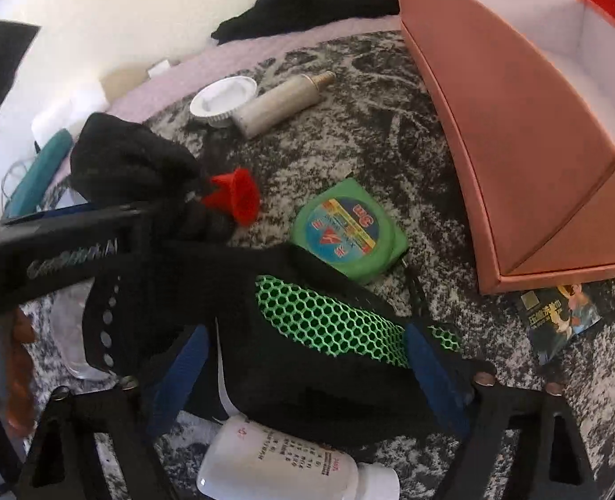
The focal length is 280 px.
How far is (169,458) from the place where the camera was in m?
0.112

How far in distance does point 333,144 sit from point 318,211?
7.3 centimetres

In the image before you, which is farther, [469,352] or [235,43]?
[235,43]

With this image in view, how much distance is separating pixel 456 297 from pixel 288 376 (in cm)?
10.2

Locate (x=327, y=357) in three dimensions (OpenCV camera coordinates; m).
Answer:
(0.008, 0.041, 0.099)

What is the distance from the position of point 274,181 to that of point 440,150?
0.422 ft

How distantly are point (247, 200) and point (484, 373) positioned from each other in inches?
6.05

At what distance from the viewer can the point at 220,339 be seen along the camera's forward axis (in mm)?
110

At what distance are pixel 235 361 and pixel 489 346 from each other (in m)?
0.135

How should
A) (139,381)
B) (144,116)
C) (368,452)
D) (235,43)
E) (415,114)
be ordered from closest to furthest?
(139,381) < (368,452) < (415,114) < (144,116) < (235,43)

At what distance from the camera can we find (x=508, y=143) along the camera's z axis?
96mm

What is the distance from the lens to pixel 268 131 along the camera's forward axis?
0.210 m

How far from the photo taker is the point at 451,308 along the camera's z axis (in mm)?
135

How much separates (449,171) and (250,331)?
169 millimetres

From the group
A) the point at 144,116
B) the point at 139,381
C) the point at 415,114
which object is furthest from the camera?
the point at 144,116

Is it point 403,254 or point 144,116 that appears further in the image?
point 144,116

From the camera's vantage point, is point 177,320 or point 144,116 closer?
point 177,320

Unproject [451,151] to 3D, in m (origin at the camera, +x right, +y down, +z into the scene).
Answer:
(0.108, -0.073, 0.174)

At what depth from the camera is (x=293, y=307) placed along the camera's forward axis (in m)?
0.104

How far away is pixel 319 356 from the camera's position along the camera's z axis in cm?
9.9

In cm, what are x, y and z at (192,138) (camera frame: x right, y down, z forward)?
(-10.5, -10.3, 22.0)

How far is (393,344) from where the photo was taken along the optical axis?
10.2cm

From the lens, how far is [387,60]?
246 millimetres
